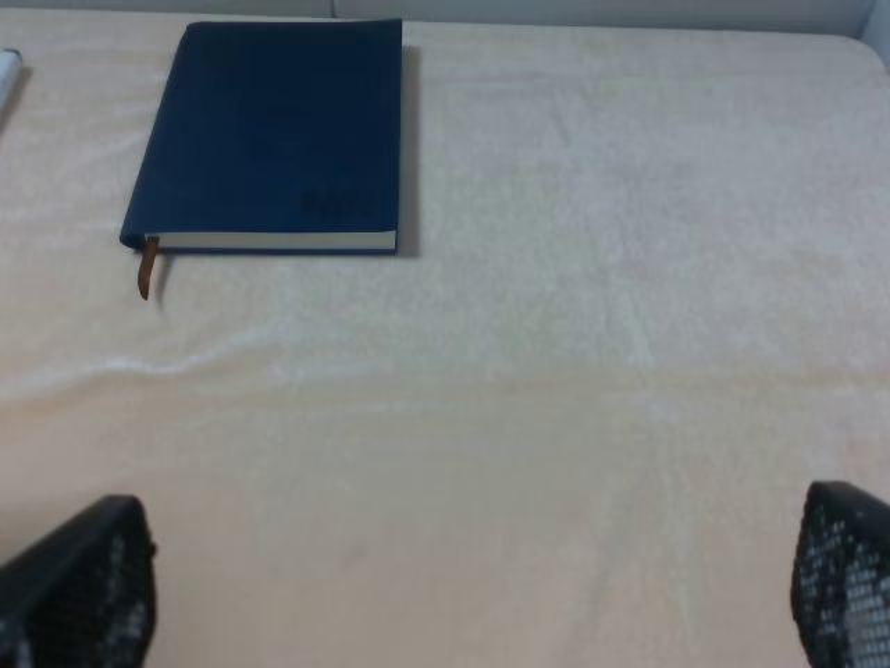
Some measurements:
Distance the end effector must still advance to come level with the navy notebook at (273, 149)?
That'd be 16.8 inches.
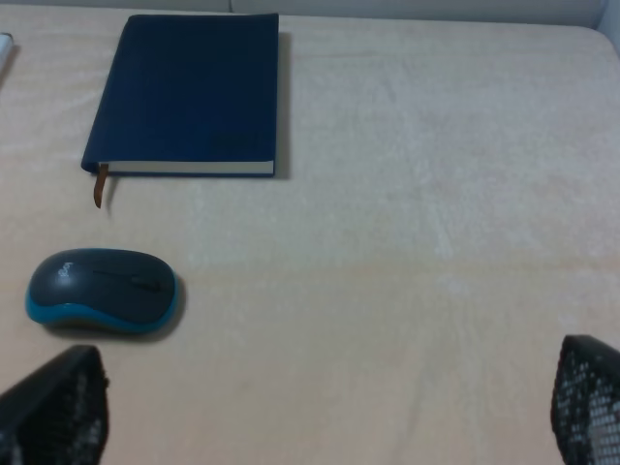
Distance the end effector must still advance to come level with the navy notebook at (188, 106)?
That'd be 16.7 inches.
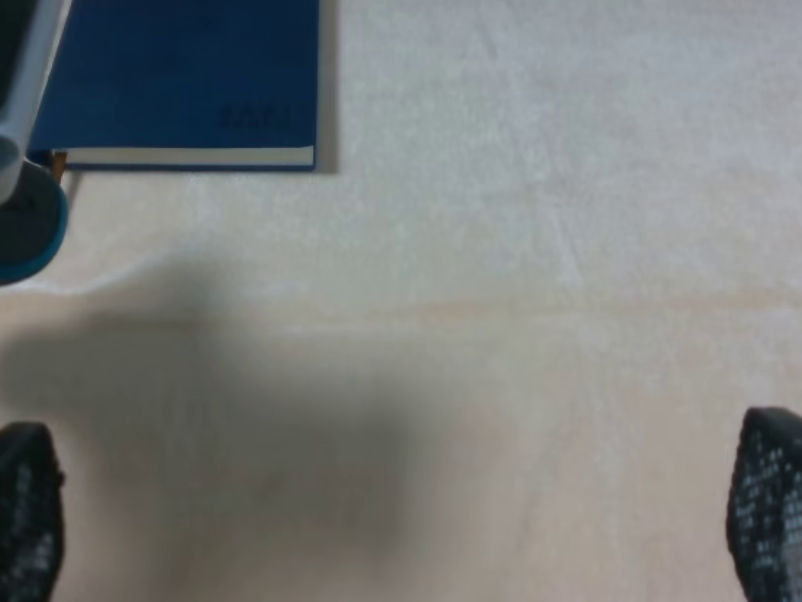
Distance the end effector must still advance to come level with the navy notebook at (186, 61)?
That'd be 16.8 inches.
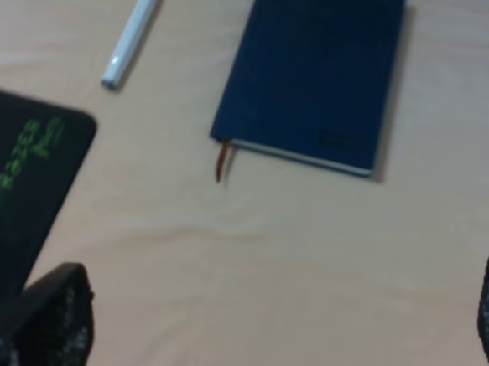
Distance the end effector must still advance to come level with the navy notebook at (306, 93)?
That'd be 15.0 inches.
